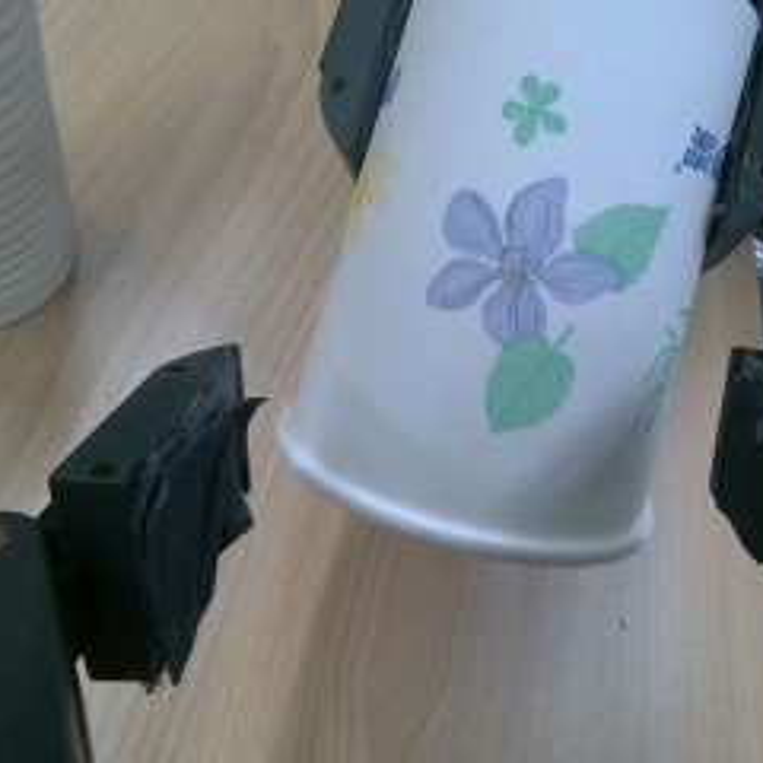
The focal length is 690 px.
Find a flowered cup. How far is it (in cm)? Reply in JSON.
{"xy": [472, 424], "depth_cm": 9.9}
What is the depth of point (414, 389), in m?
0.10
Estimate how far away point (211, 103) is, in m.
0.29
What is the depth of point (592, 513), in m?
0.10
